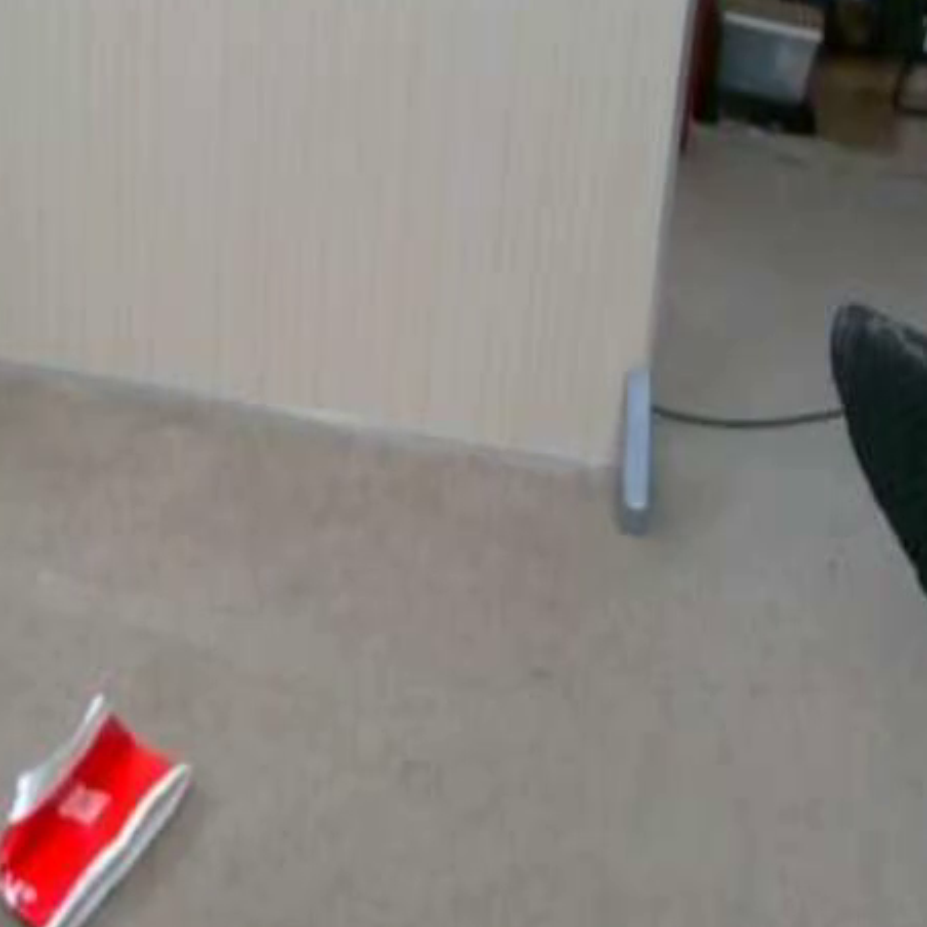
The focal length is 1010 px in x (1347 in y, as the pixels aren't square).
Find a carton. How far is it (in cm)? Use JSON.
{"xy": [89, 825], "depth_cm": 71.8}
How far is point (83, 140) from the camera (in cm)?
135.2
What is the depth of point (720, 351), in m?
1.77
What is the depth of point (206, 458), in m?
1.27
